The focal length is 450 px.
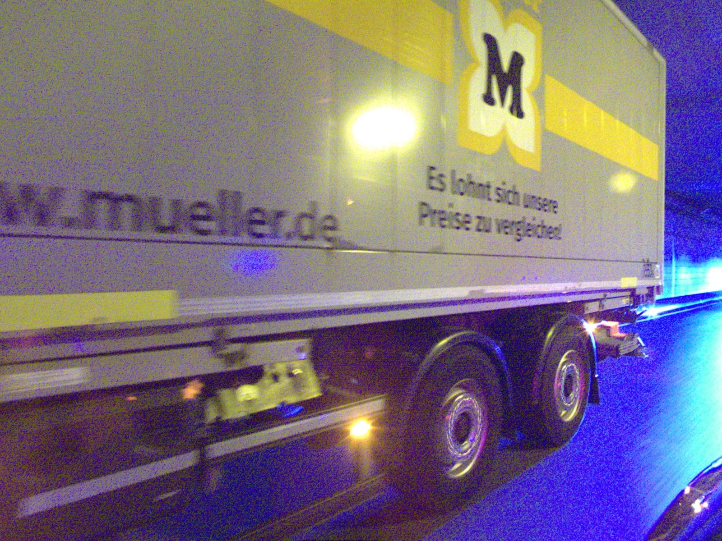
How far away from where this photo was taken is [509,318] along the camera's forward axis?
12.9ft

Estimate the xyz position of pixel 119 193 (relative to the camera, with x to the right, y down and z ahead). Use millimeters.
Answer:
(-729, -224, 1318)

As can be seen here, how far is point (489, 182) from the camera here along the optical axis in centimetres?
270

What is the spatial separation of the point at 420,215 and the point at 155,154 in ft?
4.52

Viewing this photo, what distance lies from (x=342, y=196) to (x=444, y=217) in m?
0.71

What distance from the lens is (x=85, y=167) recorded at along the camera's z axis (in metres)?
1.37

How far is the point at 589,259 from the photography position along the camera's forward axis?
396 cm

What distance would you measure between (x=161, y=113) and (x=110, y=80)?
0.56 feet

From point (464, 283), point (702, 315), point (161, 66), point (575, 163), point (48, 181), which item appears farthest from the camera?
point (702, 315)

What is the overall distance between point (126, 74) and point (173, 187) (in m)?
0.34

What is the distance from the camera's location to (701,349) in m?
8.55

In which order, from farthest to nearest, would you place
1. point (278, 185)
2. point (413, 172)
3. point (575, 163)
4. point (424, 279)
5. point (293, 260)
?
point (575, 163)
point (413, 172)
point (424, 279)
point (293, 260)
point (278, 185)

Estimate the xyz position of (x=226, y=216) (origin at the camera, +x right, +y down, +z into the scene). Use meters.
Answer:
(-0.48, -0.19, 1.57)

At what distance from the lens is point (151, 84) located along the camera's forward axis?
53.4 inches

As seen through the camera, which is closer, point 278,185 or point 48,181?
point 48,181

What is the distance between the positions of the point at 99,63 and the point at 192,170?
37cm

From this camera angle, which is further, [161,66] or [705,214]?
[705,214]

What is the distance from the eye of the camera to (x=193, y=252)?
1.48 metres

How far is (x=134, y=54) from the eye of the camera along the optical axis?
125 cm

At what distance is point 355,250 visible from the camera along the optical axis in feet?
6.53

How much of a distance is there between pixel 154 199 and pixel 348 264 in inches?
33.2

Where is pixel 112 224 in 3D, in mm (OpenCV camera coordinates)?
(-820, -148, 1439)

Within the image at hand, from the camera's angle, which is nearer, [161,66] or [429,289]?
[161,66]
